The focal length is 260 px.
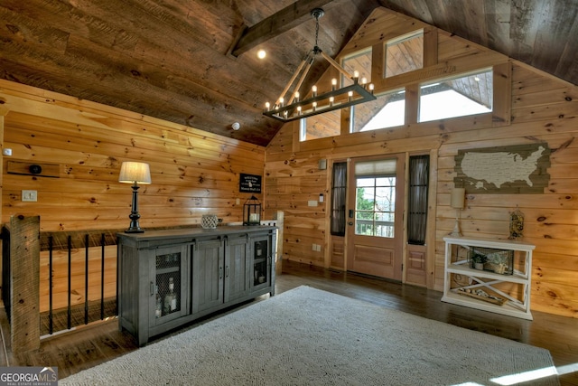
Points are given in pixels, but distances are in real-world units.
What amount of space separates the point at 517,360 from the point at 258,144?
5.19 metres

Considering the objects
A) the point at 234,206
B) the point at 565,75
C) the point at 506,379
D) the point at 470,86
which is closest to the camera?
the point at 506,379

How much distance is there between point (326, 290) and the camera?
373cm

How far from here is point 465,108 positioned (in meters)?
3.74

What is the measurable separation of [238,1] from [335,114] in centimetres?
251

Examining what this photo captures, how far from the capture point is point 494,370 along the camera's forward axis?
1994 mm

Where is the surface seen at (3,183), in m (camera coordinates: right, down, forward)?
(-3.12, -0.11, 2.84)

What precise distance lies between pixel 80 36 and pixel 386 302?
474 centimetres

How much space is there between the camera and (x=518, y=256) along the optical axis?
3.28 metres

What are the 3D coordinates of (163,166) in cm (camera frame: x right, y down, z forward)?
(-205, -43, 427)

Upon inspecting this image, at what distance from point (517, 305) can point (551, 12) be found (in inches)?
122

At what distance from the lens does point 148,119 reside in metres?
4.07

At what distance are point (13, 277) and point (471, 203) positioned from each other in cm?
495

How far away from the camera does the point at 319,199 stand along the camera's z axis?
204 inches

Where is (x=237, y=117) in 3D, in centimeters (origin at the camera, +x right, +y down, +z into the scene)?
(-97, -143, 494)

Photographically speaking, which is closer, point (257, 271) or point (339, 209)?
point (257, 271)

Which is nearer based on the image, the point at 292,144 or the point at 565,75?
the point at 565,75

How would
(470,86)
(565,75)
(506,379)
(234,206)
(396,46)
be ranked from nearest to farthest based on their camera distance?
(506,379)
(565,75)
(470,86)
(396,46)
(234,206)

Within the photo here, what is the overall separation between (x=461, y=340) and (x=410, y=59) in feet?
13.2

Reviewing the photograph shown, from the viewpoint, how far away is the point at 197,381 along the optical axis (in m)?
1.80

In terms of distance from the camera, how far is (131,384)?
1.75 m

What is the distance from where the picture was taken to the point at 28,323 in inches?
81.3
